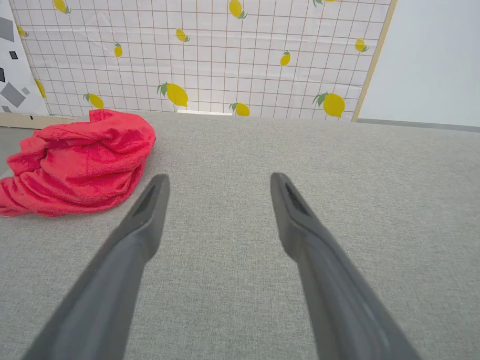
### I'm about to grab the garment @ (77, 164). How wide is it? Reply in plain English.
9.9 cm, roughly.

### How long would the garment @ (77, 164) be if I held it up to a ruler? Reply in plain English.
I'd put the garment @ (77, 164) at 16.0 cm.

### Distance of the garment @ (77, 164) from the lens? Reply in plain English.
I'd estimate 27.2 cm.

